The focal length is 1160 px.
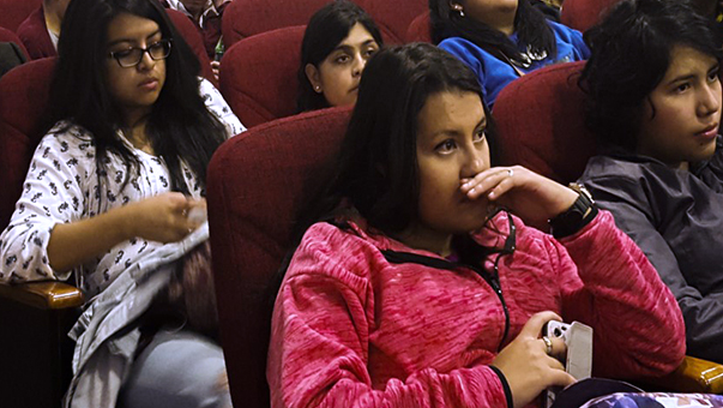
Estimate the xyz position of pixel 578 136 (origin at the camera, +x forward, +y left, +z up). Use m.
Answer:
(1.99, -0.38, 0.12)

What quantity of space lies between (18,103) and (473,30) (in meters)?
1.27

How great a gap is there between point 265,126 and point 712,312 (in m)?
0.71

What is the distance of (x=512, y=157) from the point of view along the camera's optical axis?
194 cm

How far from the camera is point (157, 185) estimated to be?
2.07 meters

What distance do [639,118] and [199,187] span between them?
0.80m

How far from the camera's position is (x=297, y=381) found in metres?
1.31

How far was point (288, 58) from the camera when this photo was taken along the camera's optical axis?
9.53 ft

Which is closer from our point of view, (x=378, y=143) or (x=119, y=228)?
(x=378, y=143)

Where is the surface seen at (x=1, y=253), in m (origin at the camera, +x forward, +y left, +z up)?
(1.93, 0.58, -0.08)

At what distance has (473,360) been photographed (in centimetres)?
145

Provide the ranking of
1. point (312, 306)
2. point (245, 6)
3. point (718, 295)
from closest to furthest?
point (312, 306) → point (718, 295) → point (245, 6)

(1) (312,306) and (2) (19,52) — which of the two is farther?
(2) (19,52)

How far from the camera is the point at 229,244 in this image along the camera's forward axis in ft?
4.98

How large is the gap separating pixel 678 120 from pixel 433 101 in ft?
1.88

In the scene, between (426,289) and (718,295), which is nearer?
(426,289)

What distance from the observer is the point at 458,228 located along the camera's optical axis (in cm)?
145

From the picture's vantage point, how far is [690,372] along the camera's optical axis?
1.55 m

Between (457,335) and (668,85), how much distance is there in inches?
25.7

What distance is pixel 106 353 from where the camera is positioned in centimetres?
179

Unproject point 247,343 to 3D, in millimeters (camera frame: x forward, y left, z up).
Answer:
(1497, 145, -179)

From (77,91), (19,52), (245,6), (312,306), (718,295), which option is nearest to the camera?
(312,306)

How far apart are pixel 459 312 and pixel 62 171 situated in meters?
0.86
